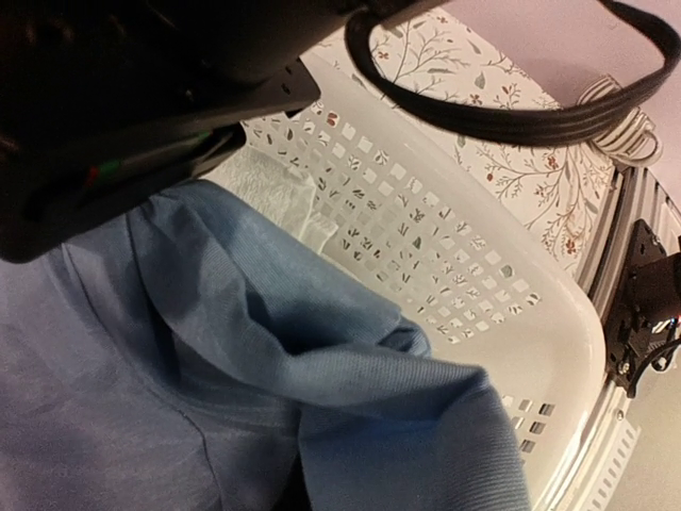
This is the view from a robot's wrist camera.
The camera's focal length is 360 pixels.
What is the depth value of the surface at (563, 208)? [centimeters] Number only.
31
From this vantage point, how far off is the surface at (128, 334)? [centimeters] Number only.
10
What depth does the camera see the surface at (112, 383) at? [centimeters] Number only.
11
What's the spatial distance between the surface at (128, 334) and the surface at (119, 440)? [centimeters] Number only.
4
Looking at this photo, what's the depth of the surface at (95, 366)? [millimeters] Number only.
105
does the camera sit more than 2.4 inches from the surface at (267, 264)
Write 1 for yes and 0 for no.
1
